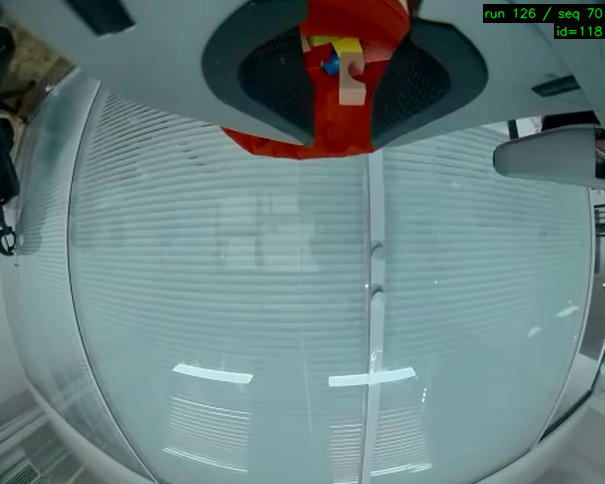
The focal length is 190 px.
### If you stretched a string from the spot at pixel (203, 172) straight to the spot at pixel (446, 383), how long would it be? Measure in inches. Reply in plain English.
Straight-line distance, the spot at pixel (203, 172) to the spot at pixel (446, 383): 32.9 inches.

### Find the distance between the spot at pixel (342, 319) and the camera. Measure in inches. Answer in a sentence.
The distance between the lens and the spot at pixel (342, 319) is 15.7 inches.

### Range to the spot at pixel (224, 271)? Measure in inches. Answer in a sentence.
The spot at pixel (224, 271) lies at roughly 17.0 inches from the camera.

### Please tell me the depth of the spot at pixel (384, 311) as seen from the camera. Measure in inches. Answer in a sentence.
The image puts the spot at pixel (384, 311) at a depth of 15.4 inches.

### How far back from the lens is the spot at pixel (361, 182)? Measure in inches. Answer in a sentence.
The spot at pixel (361, 182) is at a depth of 15.5 inches.

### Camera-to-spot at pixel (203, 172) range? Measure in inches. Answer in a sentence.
In camera coordinates, the spot at pixel (203, 172) has a depth of 17.2 inches.

